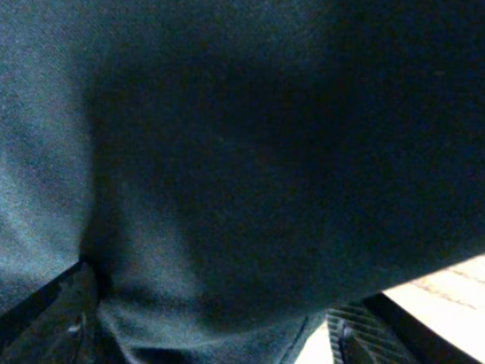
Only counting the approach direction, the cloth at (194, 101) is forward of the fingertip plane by 0.5 centimeters.
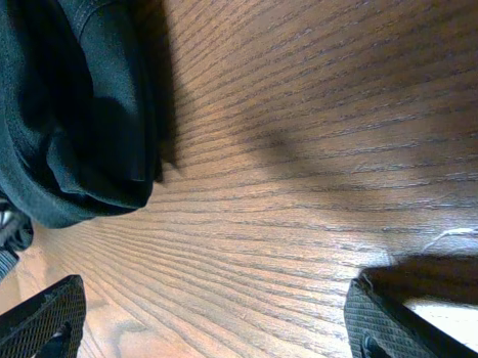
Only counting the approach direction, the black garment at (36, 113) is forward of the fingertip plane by 6.9 centimeters.
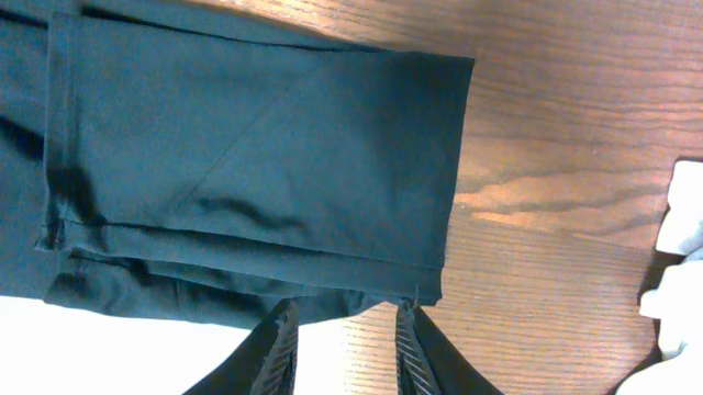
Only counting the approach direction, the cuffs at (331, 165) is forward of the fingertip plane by 13.5 centimeters.
